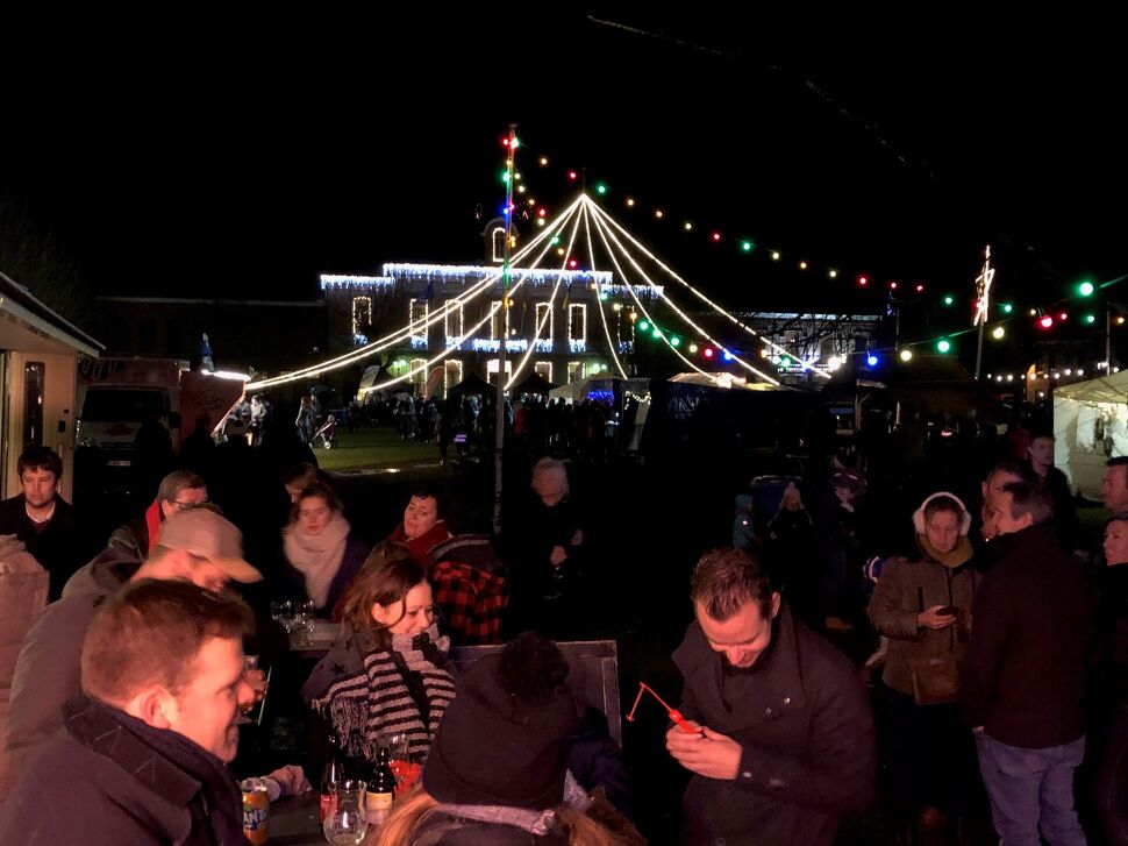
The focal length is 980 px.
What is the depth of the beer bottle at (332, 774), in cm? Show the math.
Opposite edges: (336, 737), (323, 824)
Physical span ≈ 29.4 cm
Apparent span = √((336 - 323)² + (824 - 737)²) = 88 px
Depth = focal length × physical span / apparent span = 980 × 29.4 / 88 = 327.4 cm
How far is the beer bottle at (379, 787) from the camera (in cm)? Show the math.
Opposite edges: (388, 752), (367, 824)
Physical span ≈ 23.6 cm
Apparent span = √((388 - 367)² + (824 - 752)²) = 75 px
Depth = focal length × physical span / apparent span = 980 × 23.6 / 75 = 308.4 cm
